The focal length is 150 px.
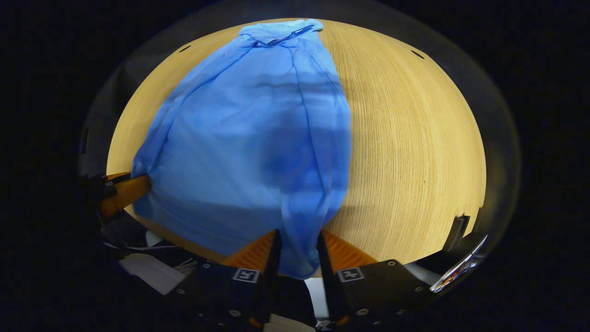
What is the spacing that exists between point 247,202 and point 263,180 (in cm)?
3.0

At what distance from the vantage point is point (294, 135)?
145 millimetres

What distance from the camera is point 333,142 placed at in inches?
5.60

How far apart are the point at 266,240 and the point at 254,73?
22.9 centimetres

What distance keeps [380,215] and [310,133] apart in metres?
0.125

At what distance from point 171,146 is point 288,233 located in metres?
0.199

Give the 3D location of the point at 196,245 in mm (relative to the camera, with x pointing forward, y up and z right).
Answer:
(136, -114, -132)

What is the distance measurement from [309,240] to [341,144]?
115 mm

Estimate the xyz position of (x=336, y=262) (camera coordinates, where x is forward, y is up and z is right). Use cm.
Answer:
(8.1, -7.3, 2.8)

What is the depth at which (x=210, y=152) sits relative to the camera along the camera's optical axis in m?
0.148

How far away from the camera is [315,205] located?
0.442 ft

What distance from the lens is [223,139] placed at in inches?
5.86

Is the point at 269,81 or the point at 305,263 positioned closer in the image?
the point at 305,263

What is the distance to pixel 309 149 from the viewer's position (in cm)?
14.2

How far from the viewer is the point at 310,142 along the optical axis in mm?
143

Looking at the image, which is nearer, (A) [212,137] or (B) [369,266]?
(B) [369,266]

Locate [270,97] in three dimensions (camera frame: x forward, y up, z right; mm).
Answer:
(152, 96, -30)

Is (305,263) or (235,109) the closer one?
(305,263)

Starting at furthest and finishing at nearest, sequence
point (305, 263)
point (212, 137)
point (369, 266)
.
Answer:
1. point (212, 137)
2. point (305, 263)
3. point (369, 266)

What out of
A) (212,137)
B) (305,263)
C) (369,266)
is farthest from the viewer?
(212,137)

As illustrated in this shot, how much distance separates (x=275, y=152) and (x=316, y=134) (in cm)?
4.6

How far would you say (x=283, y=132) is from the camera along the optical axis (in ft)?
0.477

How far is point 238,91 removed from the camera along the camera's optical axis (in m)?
0.154
